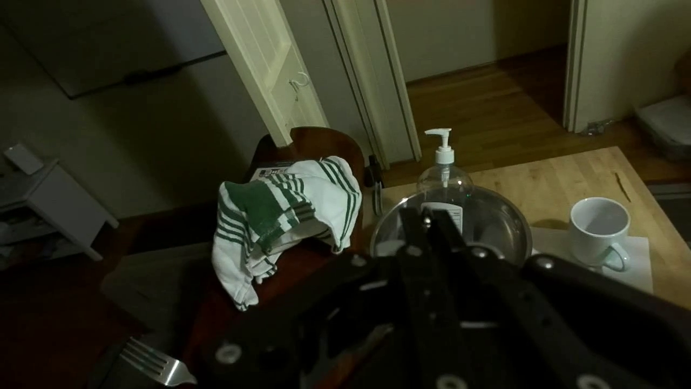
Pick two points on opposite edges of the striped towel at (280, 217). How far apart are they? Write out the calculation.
Physical size ≈ 29.0 cm
Endpoints: (211, 261), (352, 173)
Size in the image = √((352 - 211)² + (261 - 173)²) = 166 px
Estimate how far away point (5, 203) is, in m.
2.27
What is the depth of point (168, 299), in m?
1.37
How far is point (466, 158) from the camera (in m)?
2.27
